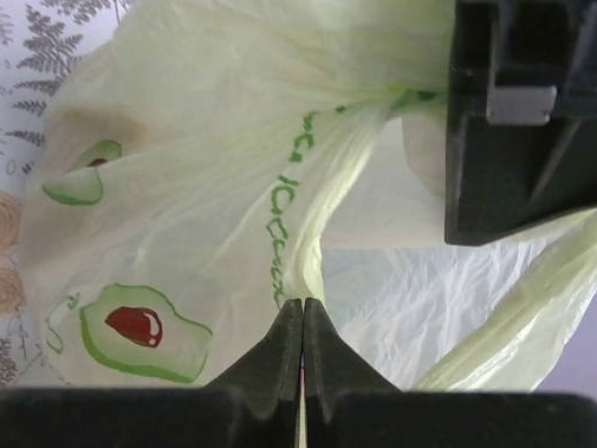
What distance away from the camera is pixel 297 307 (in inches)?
5.21

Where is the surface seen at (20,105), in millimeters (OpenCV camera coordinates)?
(-172, -73, 293)

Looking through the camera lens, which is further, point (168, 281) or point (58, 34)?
point (58, 34)

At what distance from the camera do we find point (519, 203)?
128mm

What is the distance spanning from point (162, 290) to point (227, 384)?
12.8cm

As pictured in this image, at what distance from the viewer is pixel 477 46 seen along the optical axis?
83 mm

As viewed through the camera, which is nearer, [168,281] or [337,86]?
[337,86]

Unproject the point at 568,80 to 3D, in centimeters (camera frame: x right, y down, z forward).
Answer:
(4.2, -2.2, 7.3)

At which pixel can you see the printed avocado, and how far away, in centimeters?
[137,326], 20.7 centimeters

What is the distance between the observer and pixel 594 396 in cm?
58.0

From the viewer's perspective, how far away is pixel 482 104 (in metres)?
0.089

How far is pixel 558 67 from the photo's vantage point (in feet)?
0.228

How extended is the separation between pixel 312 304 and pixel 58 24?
0.929ft

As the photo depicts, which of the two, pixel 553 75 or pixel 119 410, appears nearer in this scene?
pixel 119 410

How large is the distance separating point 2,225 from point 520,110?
0.299 meters

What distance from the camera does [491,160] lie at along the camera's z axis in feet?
0.373

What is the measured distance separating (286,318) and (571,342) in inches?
24.22

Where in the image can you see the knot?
(387, 97)

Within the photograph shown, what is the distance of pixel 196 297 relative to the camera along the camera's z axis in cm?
19.3
